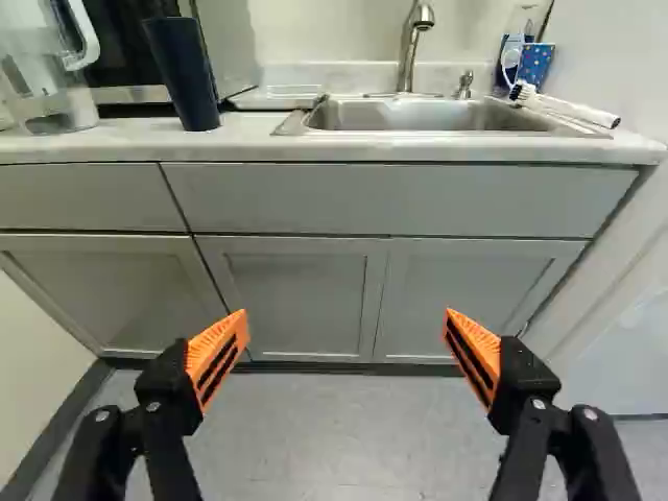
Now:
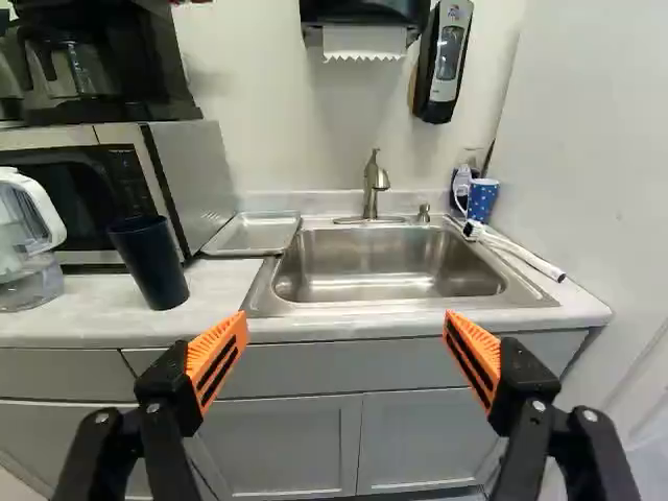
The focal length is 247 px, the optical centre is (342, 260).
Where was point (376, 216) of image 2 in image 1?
[410, 89]
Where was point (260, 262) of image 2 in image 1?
[288, 114]
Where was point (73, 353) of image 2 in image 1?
[115, 168]
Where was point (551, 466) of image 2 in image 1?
[570, 331]
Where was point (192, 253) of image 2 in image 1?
[220, 98]
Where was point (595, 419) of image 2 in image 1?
on the gripper
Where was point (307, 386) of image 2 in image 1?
[335, 220]
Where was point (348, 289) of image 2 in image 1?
hidden
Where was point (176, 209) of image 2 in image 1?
[204, 35]
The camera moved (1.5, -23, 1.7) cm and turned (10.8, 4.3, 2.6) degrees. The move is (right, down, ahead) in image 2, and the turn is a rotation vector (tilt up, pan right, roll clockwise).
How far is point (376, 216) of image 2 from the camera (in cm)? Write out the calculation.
Match in image 1: (410, 89)
Lens distortion: small
Without the rotation = (410, 89) rotated by (-10.8, -4.3, -2.6) degrees = (379, 150)
Disparity in y = 150 − 216 = -66 px
Pixels from centre = 150 − 260 = -110 px
Depth = (focal length × move down − pixels from centre × move ahead) ÷ disparity = (247 × (-23) − (-110) × 1.7) ÷ (-66) = (-5681 − (-187)) ÷ (-66) = -5494 ÷ (-66) = 83.2 cm
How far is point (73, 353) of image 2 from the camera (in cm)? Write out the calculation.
Match in image 1: (115, 168)
Lens distortion: too large to triangulate
Depth by eye ≈ 41.9 cm
